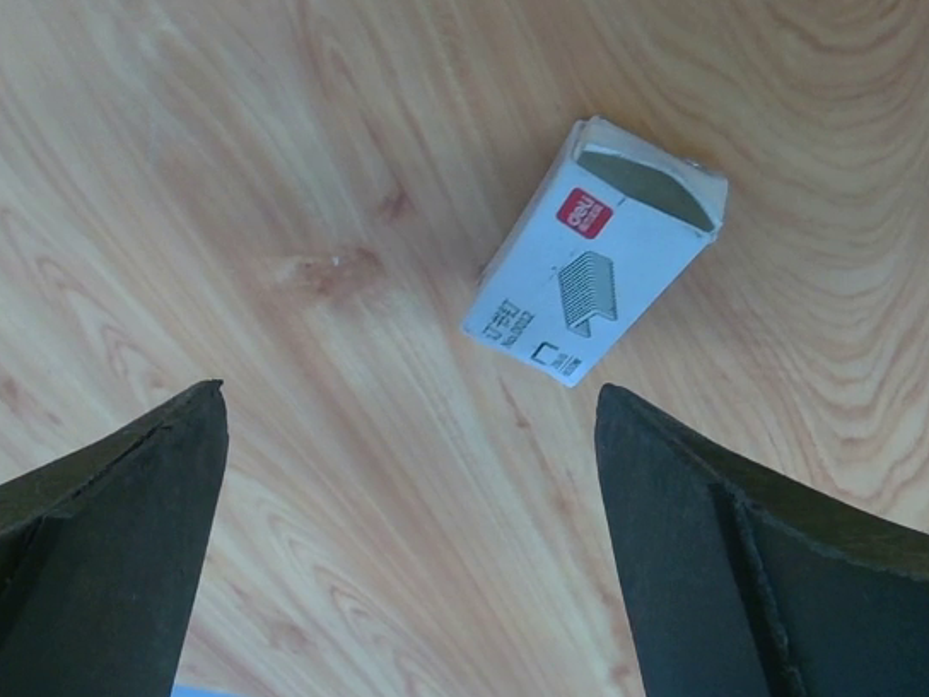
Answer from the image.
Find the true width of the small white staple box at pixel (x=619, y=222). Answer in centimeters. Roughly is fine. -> roughly 3 cm
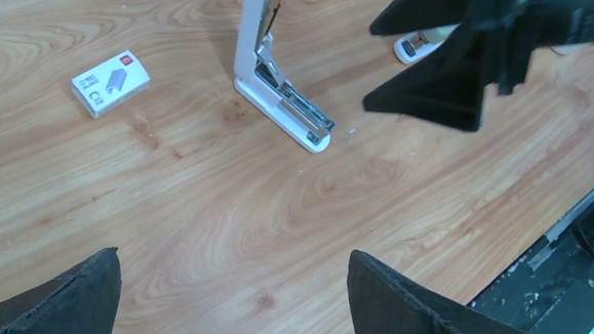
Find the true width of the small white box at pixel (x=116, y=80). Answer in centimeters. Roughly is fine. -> roughly 3 cm
